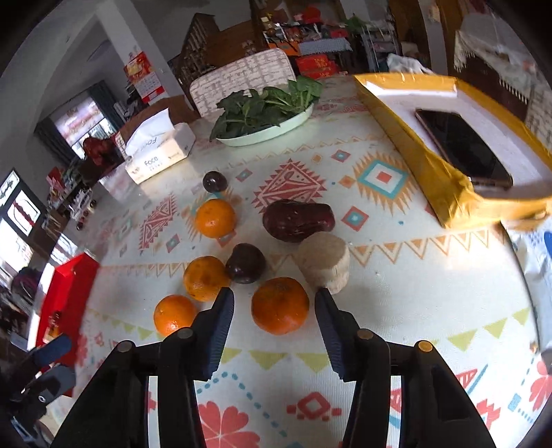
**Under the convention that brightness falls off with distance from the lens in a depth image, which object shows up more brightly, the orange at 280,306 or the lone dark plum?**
the orange

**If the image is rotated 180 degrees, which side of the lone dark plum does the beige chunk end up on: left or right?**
left

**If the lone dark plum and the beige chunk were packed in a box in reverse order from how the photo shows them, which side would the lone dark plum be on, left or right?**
right

